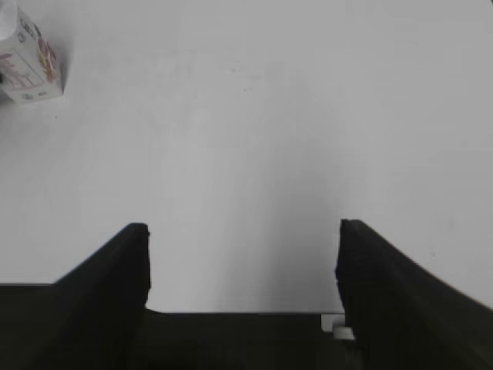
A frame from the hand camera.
Input: The bottle seen at column 27, row 58 - right of the hand or not?
A: No
B: Yes
Output: A
Input: Check the wrist cam and decide if the hand goes up or down to aim at the bottle seen at column 27, row 58.
A: up
B: down
Output: A
Input: Given the gripper's current pointing direction, how far ahead of the fingertips is the bottle seen at column 27, row 58?
A: 111 mm
B: 178 mm
C: 286 mm
Output: C
